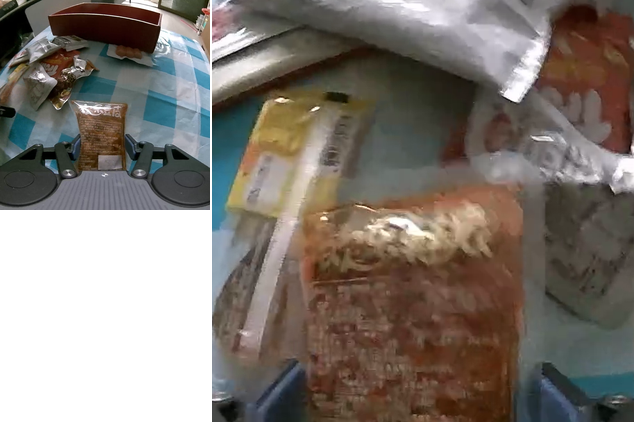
please estimate depth for the orange packet at (x=413, y=325)
(A) 13.8cm
(B) 27.0cm
A
Is the surface at (x=595, y=304) less than 40cm from the camera?
(A) No
(B) Yes
B
I'm trying to tell which is farther from the camera, the surface at (x=369, y=274) or the surface at (x=314, y=80).
(A) the surface at (x=314, y=80)
(B) the surface at (x=369, y=274)
A
Tell me: the surface at (x=550, y=110) or the surface at (x=442, y=315), which is nearer the camera?
(A) the surface at (x=550, y=110)
(B) the surface at (x=442, y=315)
B
Quick one: depth of the surface at (x=581, y=297)?
(A) 10.4cm
(B) 18.4cm
B
Depth to the surface at (x=223, y=123), please.
(A) 20.4cm
(B) 36.7cm
A
